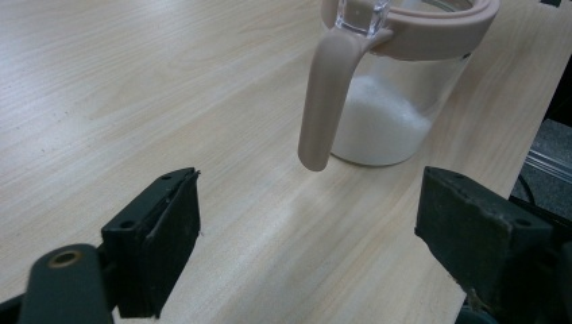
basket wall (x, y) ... Not in frame
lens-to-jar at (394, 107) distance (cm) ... 15
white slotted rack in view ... False
